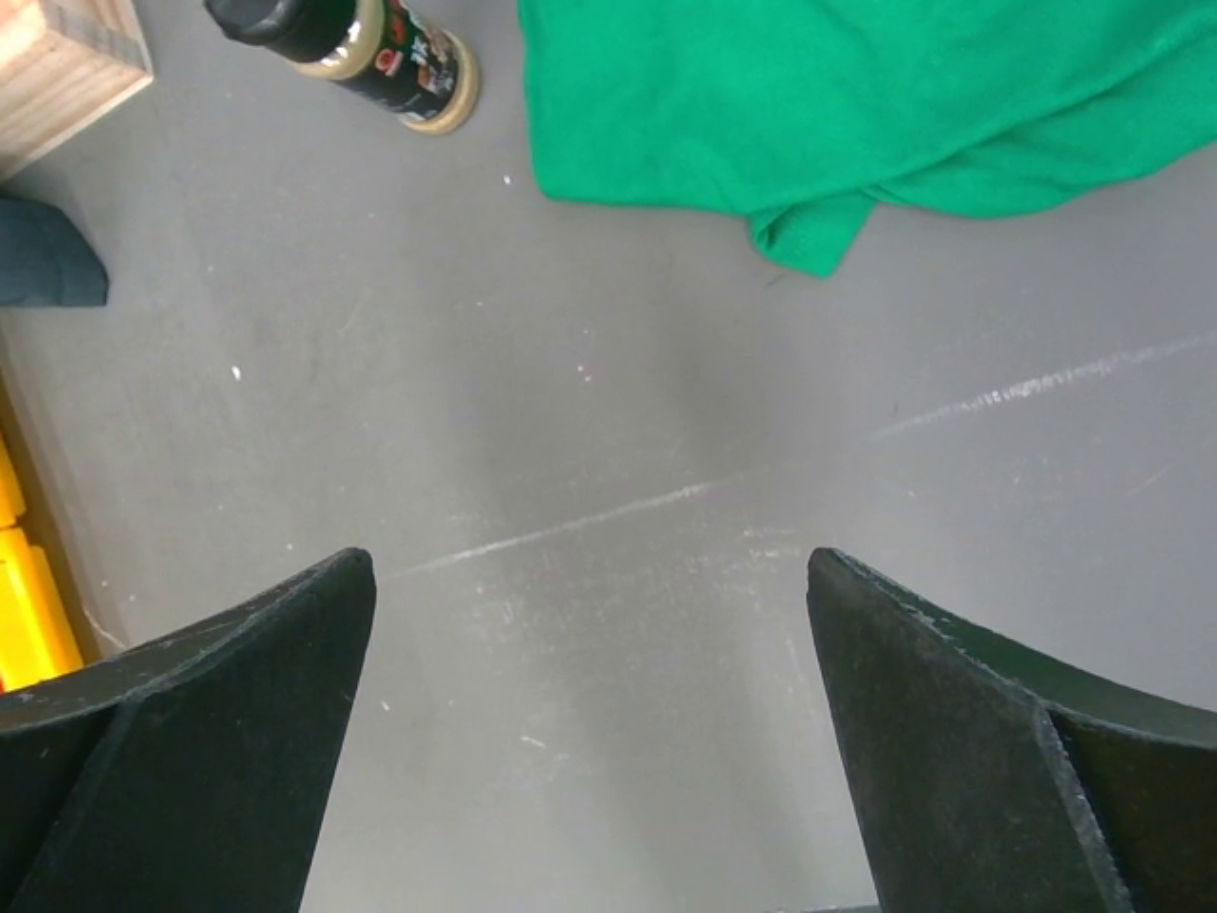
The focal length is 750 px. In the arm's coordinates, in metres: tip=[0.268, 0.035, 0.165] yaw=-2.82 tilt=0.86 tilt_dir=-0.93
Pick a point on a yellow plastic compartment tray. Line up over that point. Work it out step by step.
Yellow plastic compartment tray: pixel (40, 651)
Where the gripper would land: (727, 487)
Error right in the picture: about -0.354 m
Error up in the picture: about -0.097 m
Picture right, in the arm's axes = (cos(yaw), sin(yaw)) = (cos(-2.82), sin(-2.82)) = (-0.949, -0.316)
Picture up, in the arm's axes = (-sin(yaw), cos(yaw)) = (0.316, -0.949)
Move = error right * picture right + error up * picture up = -0.354 * (-0.949, -0.316) + (-0.097) * (0.316, -0.949) = (0.305, 0.204) m
New position = tip + move = (0.268, 0.035) + (0.305, 0.204) = (0.573, 0.239) m
Distance to move = sqrt(0.305^2 + 0.204^2) = 0.367 m
Lined up to begin with (within 0.02 m)? 0.367 >= 0.02, so no
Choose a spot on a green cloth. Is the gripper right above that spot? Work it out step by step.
Green cloth: pixel (788, 115)
Where the gripper would land: (727, 487)
Error right in the picture: about 0.024 m
Error up in the picture: about 0.131 m
Picture right, in the arm's axes = (cos(yaw), sin(yaw)) = (cos(-2.82), sin(-2.82)) = (-0.949, -0.316)
Picture up, in the arm's axes = (-sin(yaw), cos(yaw)) = (0.316, -0.949)
Move = error right * picture right + error up * picture up = 0.024 * (-0.949, -0.316) + 0.131 * (0.316, -0.949) = (0.019, -0.132) m
New position = tip + move = (0.268, 0.035) + (0.019, -0.132) = (0.287, -0.097) m
Distance to move = sqrt(0.019^2 + (-0.132)^2) = 0.133 m
Lined up (within 0.02 m)? 0.133 >= 0.02, so no
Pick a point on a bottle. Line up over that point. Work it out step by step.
Bottle: pixel (377, 48)
Where the gripper would land: (727, 487)
Error right in the picture: about -0.108 m
Error up in the picture: about 0.152 m
Picture right, in the arm's axes = (cos(yaw), sin(yaw)) = (cos(-2.82), sin(-2.82)) = (-0.949, -0.316)
Picture up, in the arm's axes = (-sin(yaw), cos(yaw)) = (0.316, -0.949)
Move = error right * picture right + error up * picture up = -0.108 * (-0.949, -0.316) + 0.152 * (0.316, -0.949) = (0.151, -0.110) m
New position = tip + move = (0.268, 0.035) + (0.151, -0.110) = (0.419, -0.075) m
Distance to move = sqrt(0.151^2 + (-0.110)^2) = 0.187 m
Lined up to begin with (within 0.02 m)? 0.187 >= 0.02, so no
